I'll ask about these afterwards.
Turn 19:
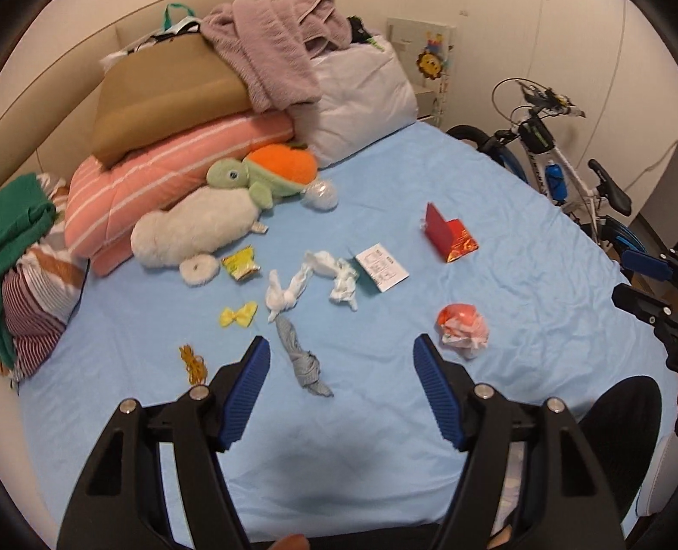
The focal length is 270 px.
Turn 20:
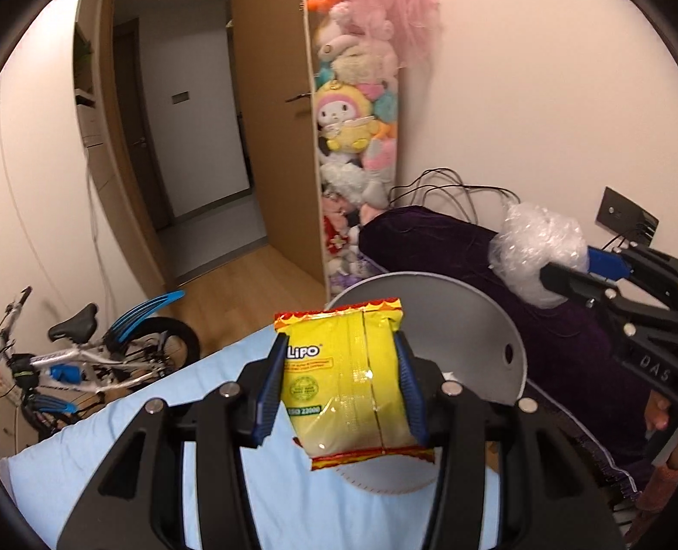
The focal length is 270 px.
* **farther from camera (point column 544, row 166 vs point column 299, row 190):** Point column 299, row 190
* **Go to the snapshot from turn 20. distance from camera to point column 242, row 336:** 124.4 cm
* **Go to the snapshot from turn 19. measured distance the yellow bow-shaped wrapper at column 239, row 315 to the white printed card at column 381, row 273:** 25.5 cm
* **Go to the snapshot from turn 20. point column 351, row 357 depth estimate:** 10.2 cm
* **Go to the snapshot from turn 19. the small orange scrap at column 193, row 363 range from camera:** 36.4 cm
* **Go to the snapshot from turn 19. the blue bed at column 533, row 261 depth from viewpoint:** 46.8 cm
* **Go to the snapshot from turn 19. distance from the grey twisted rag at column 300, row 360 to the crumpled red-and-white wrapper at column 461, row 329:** 23.5 cm
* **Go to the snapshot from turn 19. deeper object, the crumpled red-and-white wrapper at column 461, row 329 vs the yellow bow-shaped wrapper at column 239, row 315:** The yellow bow-shaped wrapper
